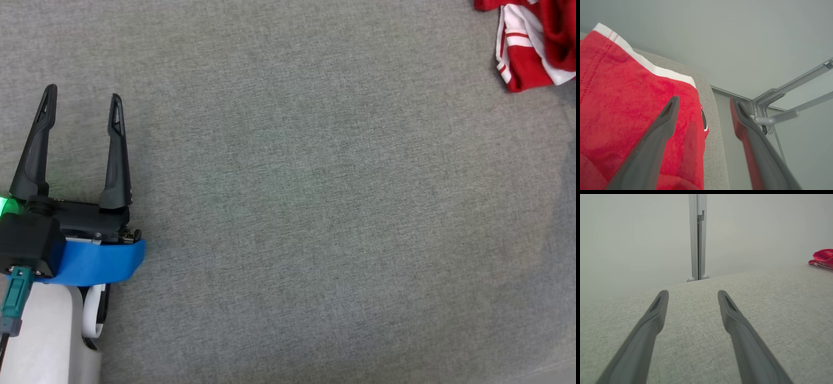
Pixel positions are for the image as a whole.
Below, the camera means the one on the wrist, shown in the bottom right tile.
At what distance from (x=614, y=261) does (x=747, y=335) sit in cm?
53.2

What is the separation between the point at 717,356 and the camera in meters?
0.128

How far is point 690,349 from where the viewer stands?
5.30 inches

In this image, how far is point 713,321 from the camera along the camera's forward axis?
0.169 m

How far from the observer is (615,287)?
1.599ft

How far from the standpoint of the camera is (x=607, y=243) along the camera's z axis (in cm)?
40.8

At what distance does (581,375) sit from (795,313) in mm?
249

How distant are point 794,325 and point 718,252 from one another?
48.5cm

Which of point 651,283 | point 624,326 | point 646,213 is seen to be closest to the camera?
point 624,326

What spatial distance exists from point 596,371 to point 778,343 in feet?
0.597

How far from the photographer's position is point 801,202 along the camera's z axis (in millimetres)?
630

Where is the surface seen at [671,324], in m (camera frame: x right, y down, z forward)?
(-0.045, 0.047, 0.166)

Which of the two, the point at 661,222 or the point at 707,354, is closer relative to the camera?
the point at 707,354

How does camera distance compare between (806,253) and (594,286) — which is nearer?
(594,286)

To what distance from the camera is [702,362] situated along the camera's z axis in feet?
0.401

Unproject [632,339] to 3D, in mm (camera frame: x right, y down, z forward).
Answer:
(-36, 25, 60)

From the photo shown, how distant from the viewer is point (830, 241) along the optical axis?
2.809 ft

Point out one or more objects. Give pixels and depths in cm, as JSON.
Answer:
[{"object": "grey post", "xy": [698, 236], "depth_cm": 54.3}]
